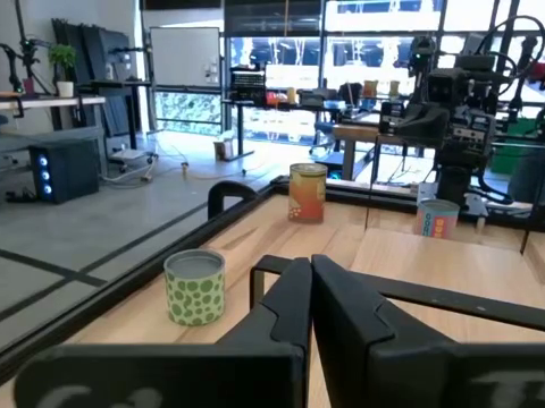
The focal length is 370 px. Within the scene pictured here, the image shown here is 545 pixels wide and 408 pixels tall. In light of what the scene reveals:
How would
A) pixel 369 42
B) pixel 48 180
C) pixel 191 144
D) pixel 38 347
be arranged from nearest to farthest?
pixel 38 347 → pixel 48 180 → pixel 369 42 → pixel 191 144

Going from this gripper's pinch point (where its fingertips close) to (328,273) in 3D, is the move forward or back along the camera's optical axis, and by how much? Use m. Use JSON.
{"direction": "back", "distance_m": 0.018}

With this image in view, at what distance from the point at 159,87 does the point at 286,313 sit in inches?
212.23

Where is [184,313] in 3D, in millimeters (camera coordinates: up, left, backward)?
(-113, 90, -378)

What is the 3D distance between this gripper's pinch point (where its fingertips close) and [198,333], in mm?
295

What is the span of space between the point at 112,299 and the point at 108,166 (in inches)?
144.90

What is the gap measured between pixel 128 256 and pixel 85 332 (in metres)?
1.930

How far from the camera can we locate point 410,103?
1.904ft

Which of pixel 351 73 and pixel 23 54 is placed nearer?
pixel 23 54

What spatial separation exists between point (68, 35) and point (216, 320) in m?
4.678

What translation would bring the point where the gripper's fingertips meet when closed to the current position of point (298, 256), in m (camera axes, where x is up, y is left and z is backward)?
(-0.057, -0.027, -0.430)

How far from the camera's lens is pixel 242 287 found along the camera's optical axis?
45.3cm

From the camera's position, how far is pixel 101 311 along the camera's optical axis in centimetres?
38.9

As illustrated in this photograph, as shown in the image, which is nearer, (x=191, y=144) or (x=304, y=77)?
(x=304, y=77)

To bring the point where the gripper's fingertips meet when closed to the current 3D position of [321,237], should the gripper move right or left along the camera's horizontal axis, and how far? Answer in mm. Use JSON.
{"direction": "right", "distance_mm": 70}

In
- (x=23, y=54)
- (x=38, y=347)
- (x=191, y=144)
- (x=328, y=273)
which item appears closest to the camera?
(x=328, y=273)

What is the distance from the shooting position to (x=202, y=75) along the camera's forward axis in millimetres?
4769

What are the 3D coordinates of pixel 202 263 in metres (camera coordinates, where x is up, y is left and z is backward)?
(-0.065, 0.076, -0.400)

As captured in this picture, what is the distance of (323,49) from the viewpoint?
14.348 feet

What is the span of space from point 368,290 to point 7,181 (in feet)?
12.435

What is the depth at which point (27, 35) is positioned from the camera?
150.53 inches

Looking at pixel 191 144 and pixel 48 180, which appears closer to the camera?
pixel 48 180

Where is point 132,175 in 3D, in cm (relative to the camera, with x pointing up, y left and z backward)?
(28.7, 139.3, -366.6)

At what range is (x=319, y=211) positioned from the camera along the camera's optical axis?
66.7 centimetres

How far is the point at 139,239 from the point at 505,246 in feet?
7.185

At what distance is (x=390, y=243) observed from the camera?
0.487m

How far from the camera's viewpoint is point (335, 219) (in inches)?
27.02
